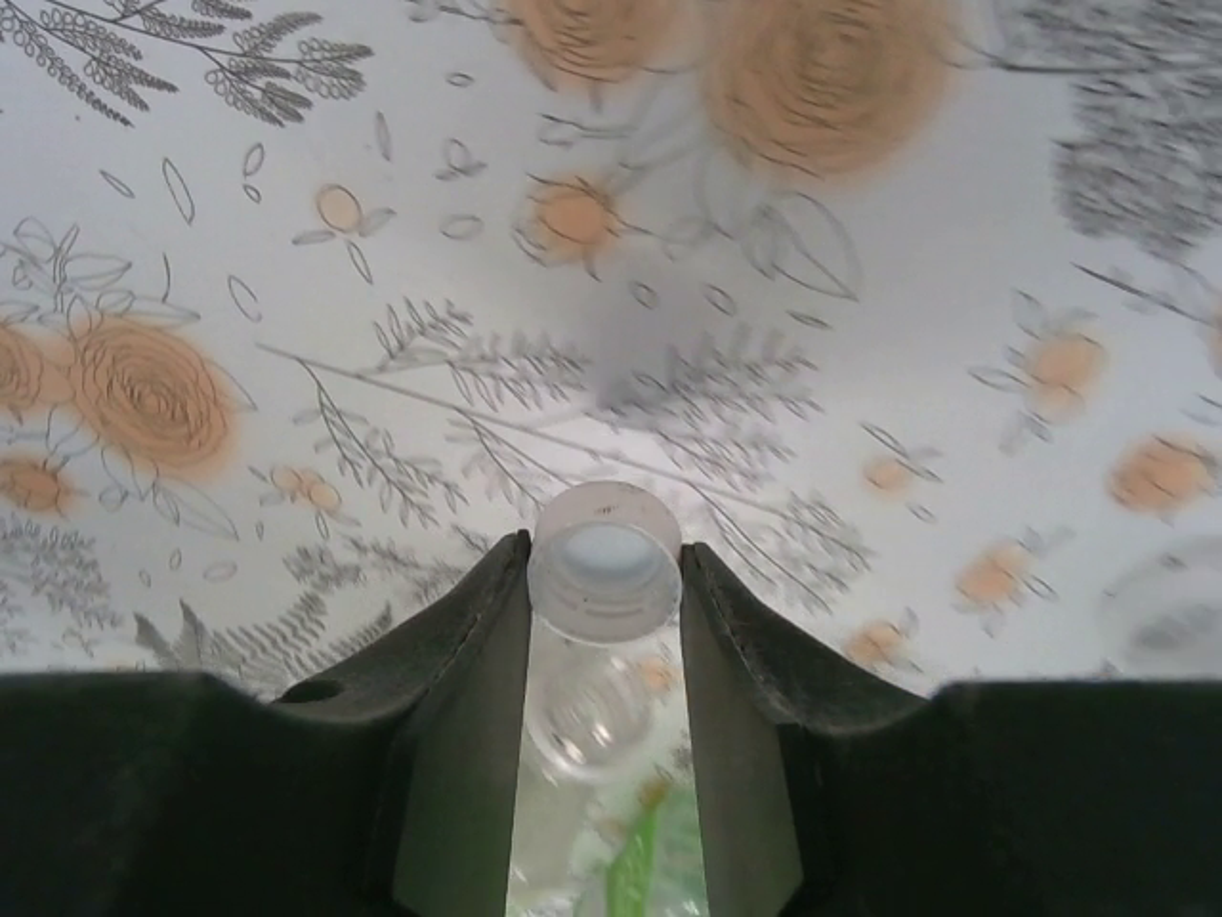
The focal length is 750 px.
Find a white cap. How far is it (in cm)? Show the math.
Location: (604, 581)
Edge pixels: (604, 482), (604, 644)
Size in the image = 644 - 482 = 162 px
Real size ~ 3.2 cm
Distance = focal length * real size / size in the image = 750 * 3.2 / 162 = 14.8 cm
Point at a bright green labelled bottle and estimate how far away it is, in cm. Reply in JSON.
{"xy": [655, 877], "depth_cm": 22.1}
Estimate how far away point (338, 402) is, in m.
0.18
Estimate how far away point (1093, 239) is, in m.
0.14
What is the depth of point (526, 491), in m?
0.19
